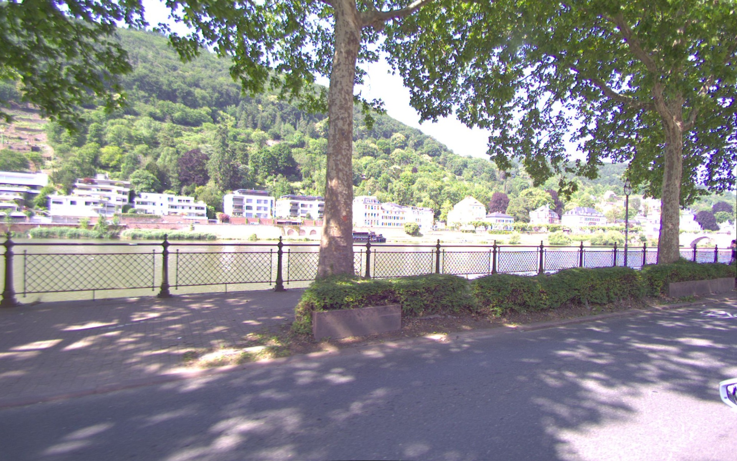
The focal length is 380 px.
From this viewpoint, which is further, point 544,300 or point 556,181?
point 556,181

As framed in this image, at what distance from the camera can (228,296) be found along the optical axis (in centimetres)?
816

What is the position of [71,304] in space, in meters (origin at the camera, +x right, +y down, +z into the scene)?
(-5.47, 1.25, 6.90)

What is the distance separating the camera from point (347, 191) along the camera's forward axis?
21.8ft

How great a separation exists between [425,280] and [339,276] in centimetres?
152

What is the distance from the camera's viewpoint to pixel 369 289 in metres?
6.03

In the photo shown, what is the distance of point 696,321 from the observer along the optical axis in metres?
7.31

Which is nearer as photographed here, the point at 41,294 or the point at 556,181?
the point at 41,294

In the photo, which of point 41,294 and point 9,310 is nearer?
point 9,310

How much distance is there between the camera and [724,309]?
8.68m

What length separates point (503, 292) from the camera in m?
7.60

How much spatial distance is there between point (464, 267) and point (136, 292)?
9.21m

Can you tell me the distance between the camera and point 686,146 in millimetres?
18124

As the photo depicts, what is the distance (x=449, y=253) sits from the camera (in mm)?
12185

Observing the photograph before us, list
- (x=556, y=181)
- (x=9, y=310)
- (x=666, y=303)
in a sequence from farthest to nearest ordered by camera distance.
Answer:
(x=556, y=181) → (x=666, y=303) → (x=9, y=310)

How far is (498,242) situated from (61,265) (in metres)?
12.0

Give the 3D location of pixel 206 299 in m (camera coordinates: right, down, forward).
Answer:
(-3.41, 1.30, 7.80)

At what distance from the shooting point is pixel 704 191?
22394 mm

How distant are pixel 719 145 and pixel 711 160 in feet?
11.7

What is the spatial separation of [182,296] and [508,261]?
1052 cm

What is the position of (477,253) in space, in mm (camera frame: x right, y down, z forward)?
(3560, 661, 12680)

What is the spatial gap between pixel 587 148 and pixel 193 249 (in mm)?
15777

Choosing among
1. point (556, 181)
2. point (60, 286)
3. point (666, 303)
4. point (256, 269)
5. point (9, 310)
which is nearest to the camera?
point (9, 310)
